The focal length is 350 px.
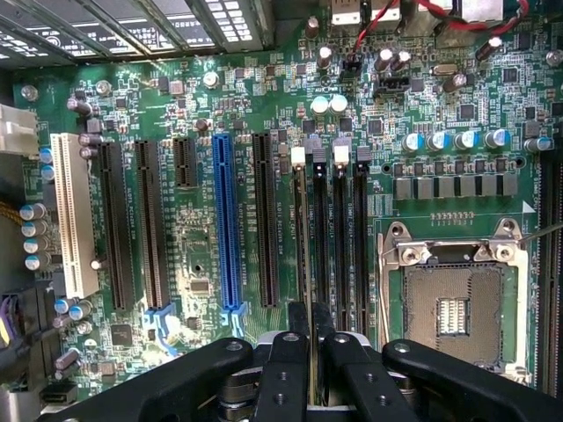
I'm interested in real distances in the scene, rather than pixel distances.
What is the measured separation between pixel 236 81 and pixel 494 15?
118 mm

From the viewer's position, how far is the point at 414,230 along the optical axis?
7.05 inches

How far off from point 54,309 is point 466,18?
24.9cm

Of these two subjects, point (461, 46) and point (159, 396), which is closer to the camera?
point (159, 396)

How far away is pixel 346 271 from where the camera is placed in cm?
18.1

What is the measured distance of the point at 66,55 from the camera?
173 millimetres

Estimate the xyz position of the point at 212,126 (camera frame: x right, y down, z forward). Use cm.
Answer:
(-3.6, -4.6, 18.1)

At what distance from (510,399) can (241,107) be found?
0.158 m

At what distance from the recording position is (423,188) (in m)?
0.172

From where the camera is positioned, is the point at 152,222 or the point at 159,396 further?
the point at 152,222

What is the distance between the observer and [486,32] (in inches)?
6.37

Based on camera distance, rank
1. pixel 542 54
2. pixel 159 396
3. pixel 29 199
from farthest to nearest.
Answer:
pixel 29 199 → pixel 542 54 → pixel 159 396

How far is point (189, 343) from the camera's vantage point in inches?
7.62

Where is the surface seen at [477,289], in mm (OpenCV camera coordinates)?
(102, 39, 179)

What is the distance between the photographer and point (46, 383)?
19.8cm

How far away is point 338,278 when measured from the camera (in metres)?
0.182

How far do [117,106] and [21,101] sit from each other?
54mm

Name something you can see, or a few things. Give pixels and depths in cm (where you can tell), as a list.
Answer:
- ram (305, 255)
- green motherboard (201, 97): 17.9 cm
- silver processor socket (456, 307): 18.0 cm
